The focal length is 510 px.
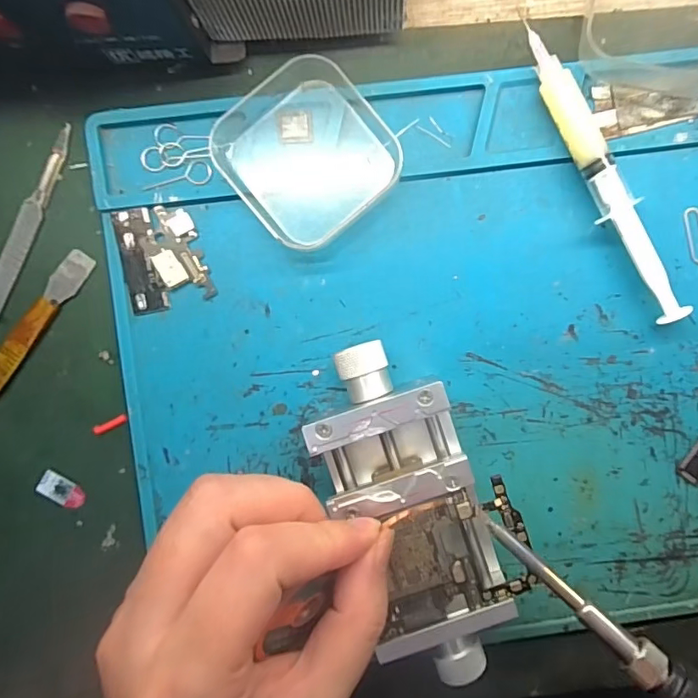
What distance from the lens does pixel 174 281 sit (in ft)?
0.742

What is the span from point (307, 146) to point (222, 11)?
0.180ft

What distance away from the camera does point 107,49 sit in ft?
0.672

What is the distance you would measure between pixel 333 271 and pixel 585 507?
0.153m

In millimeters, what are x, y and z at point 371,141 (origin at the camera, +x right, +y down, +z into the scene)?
(11, -88, 213)

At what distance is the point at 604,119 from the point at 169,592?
242mm

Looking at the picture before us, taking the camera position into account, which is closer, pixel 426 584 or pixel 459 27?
pixel 426 584

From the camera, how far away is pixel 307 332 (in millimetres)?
225

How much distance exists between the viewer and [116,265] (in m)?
0.229

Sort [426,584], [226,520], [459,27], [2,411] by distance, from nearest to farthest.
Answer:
[226,520] < [426,584] < [459,27] < [2,411]

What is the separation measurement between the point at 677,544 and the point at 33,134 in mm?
334

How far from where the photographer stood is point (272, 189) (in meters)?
0.218

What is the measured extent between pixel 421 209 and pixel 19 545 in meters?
0.227

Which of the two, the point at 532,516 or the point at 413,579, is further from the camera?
the point at 532,516

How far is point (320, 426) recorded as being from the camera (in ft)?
0.637

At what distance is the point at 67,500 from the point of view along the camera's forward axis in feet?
0.783

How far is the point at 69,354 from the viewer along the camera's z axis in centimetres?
23.7

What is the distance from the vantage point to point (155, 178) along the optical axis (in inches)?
8.94

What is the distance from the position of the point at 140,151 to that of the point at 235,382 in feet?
0.346

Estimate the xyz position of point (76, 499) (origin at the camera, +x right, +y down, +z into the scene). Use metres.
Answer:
(-0.115, 0.065, 0.239)

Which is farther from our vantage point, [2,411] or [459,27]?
[2,411]

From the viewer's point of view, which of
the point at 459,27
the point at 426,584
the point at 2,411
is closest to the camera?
the point at 426,584

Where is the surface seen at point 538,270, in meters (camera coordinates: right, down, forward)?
(0.085, -0.035, 0.214)
